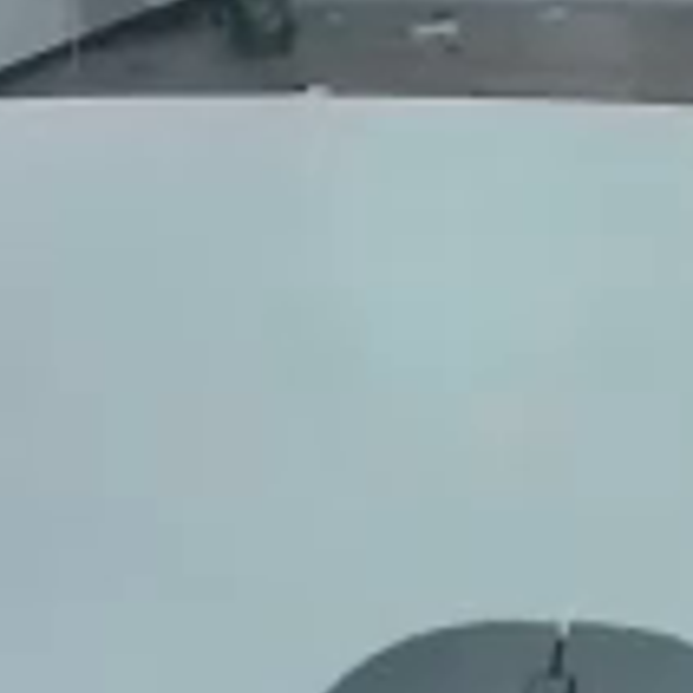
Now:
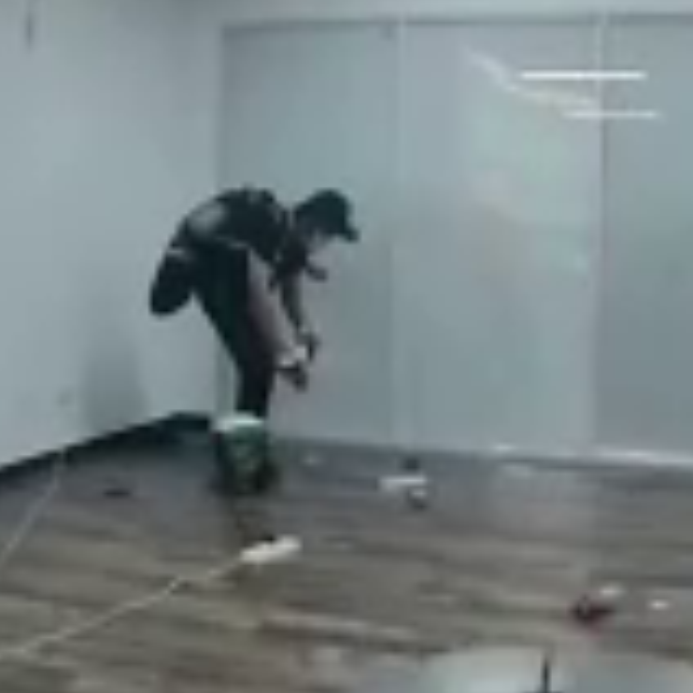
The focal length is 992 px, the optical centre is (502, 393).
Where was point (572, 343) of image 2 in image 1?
out of view
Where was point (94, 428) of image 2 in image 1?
[104, 12]
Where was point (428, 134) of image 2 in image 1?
out of view
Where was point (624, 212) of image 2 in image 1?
out of view
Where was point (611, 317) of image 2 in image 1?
out of view
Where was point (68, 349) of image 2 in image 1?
out of view
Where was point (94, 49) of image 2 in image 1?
out of view
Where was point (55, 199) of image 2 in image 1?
out of view
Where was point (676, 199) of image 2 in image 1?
out of view
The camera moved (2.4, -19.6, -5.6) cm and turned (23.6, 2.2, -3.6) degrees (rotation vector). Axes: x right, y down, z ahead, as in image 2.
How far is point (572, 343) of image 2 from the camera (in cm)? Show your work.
Match in image 1: out of view, so can't triangulate
Depth ≈ 476.1 cm
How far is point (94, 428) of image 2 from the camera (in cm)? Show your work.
Match in image 1: (104, 12)
Lens distortion: too large to triangulate
Depth ≈ 439.2 cm
